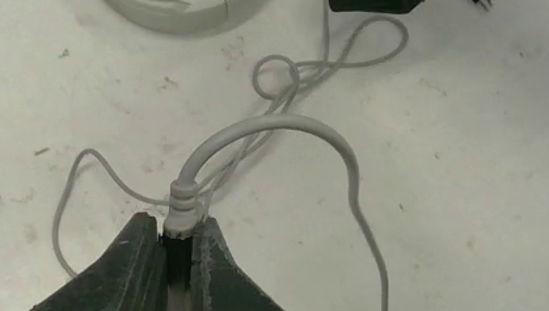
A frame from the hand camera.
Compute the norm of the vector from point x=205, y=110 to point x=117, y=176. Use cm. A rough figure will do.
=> 10 centimeters.
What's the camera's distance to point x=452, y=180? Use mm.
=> 531 millimeters.
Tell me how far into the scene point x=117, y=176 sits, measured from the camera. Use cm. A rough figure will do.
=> 46 centimeters.
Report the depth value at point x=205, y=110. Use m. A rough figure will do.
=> 0.50 meters.
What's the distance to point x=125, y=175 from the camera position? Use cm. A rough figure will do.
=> 46 centimeters.
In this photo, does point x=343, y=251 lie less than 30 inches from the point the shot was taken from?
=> Yes.
